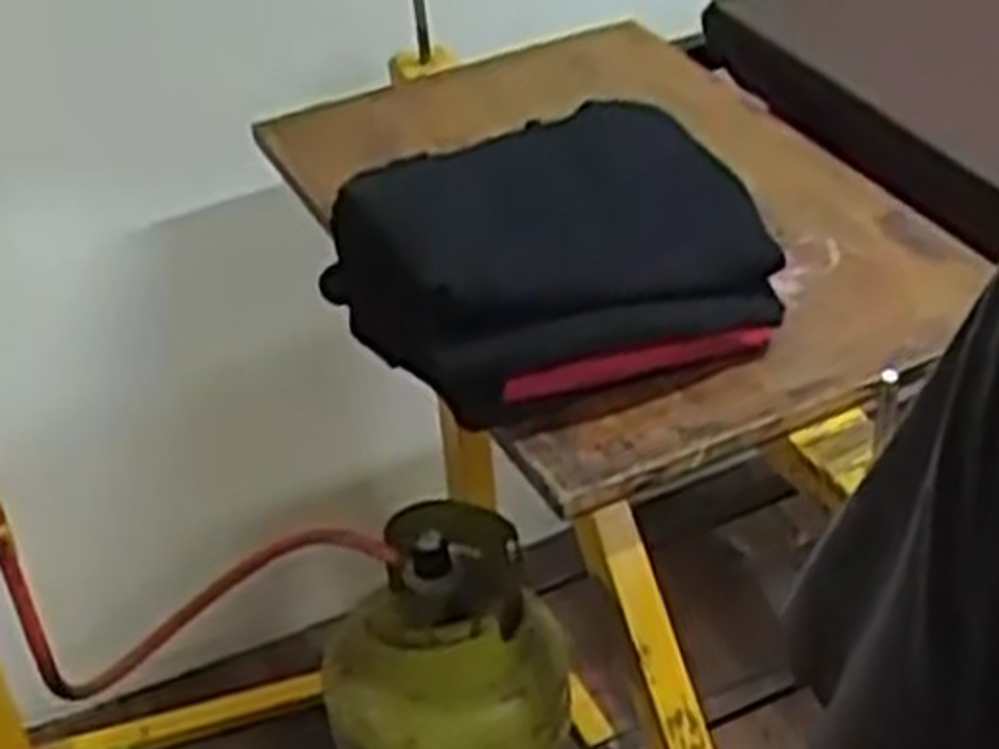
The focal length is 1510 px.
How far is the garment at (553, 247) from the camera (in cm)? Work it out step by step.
Opposite edges: (348, 323), (754, 201)
Physical span ≈ 30.6 cm
Span in pixels = √((754 − 348)² + (323 − 201)²) = 424 px
Depth = focal length × physical span ÷ span in pixels = 1510 × 30.6 ÷ 424 = 109.0 cm
